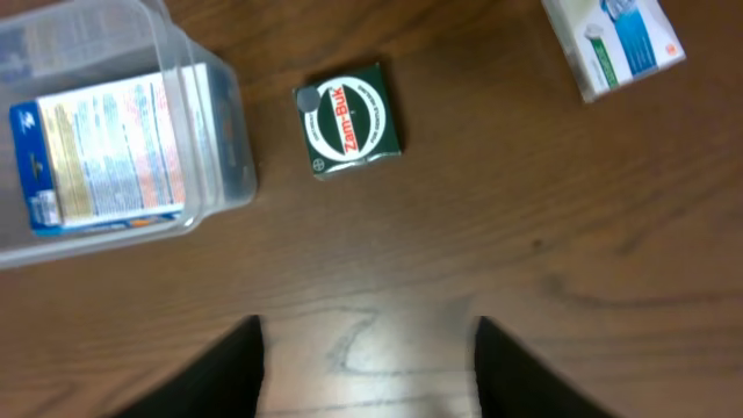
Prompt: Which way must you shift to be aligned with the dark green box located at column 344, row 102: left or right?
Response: Looks like left.

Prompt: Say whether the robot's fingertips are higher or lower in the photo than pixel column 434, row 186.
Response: In the photo, the robot's fingertips appear lower than pixel column 434, row 186.

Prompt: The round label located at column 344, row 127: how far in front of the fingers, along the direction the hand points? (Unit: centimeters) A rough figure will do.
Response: 18 centimeters from the fingertips.

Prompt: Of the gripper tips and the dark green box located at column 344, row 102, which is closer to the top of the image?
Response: The dark green box located at column 344, row 102 is nearer the top of the image than the gripper tips.

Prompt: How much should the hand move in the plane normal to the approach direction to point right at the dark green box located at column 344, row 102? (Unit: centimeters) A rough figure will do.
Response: Move 2 centimeters to the left and 3 centimeters up.

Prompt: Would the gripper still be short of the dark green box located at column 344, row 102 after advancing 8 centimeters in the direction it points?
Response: yes

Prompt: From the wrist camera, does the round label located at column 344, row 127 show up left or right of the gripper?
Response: I'd say left.

